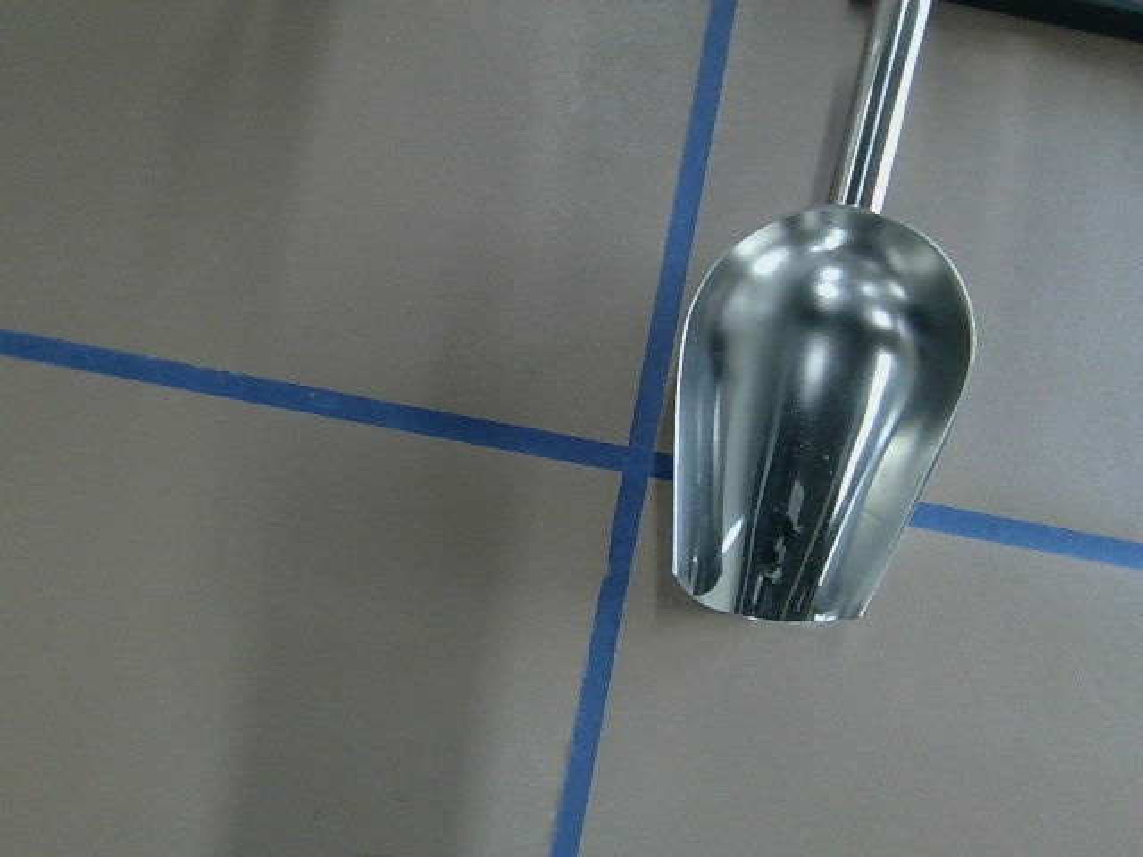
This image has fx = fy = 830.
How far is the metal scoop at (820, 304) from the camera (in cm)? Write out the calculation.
Actual size ≈ 9.1 cm
Edge pixels: (713, 268), (972, 355)
Apparent size = √((972 − 713)² + (355 − 268)²) = 273 px
Distance from the camera = focal length × actual size / apparent size = 830 × 9.1 / 273 = 27.7 cm
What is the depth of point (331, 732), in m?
0.307
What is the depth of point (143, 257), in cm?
31.6
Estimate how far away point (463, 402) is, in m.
0.315
